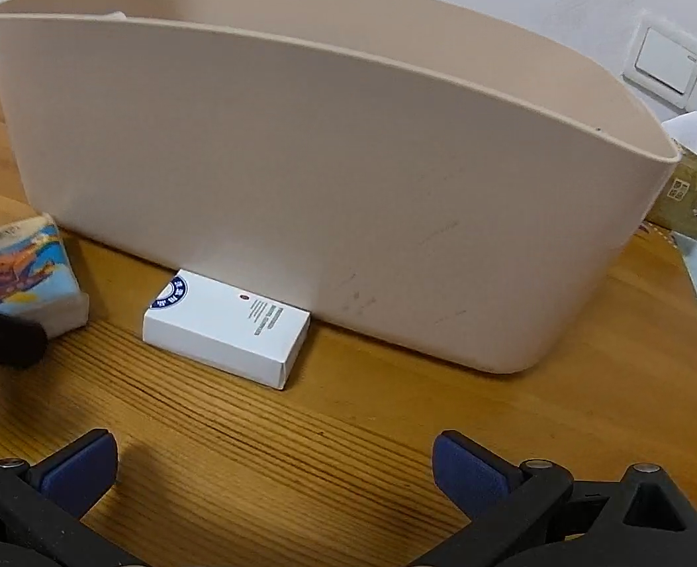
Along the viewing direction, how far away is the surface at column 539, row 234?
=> 5.8 inches or so.
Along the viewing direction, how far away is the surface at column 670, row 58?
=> 16.6 inches or so.
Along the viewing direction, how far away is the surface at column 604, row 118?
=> 9.0 inches or so.
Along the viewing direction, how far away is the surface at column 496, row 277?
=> 6.4 inches or so.
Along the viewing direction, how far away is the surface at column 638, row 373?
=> 9.1 inches or so.
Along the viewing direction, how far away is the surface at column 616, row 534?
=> 2.4 inches or so.
